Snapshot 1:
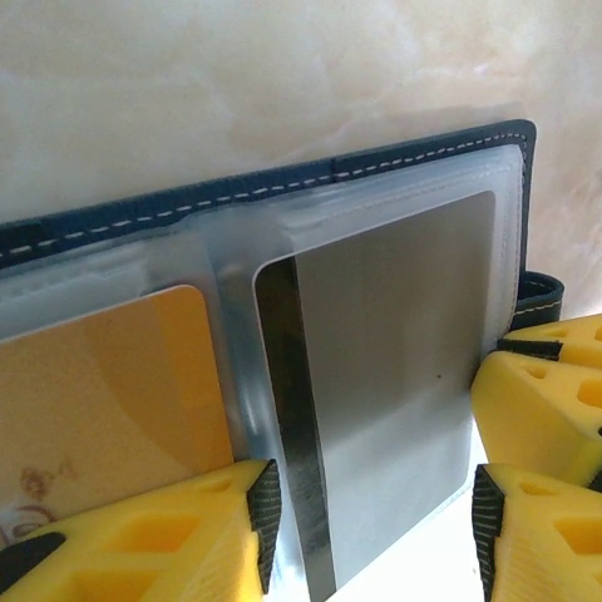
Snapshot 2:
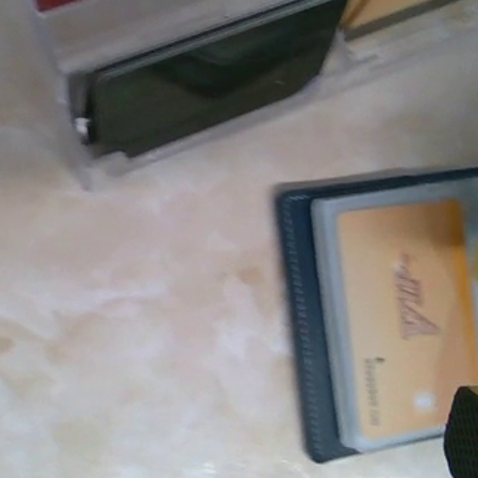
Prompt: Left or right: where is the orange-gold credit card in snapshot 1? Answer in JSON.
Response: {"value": "left"}

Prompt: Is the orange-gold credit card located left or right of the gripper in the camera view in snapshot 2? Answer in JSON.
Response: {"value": "right"}

